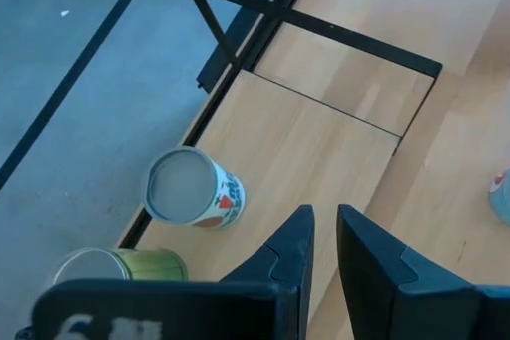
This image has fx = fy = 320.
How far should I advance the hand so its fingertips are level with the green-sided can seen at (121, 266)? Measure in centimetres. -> 10.3 centimetres
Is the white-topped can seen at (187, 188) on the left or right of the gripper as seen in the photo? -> Left
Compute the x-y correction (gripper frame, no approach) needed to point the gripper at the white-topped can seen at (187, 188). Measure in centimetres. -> Left 9.8 centimetres / down 5.5 centimetres
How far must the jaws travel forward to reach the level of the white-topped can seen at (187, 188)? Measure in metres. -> 0.147 metres
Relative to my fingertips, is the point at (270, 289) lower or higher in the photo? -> Lower
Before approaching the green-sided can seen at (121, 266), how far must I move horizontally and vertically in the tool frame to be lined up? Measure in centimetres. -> Left 14.0 centimetres / down 10.0 centimetres
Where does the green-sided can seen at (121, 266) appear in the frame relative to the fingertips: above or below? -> Below
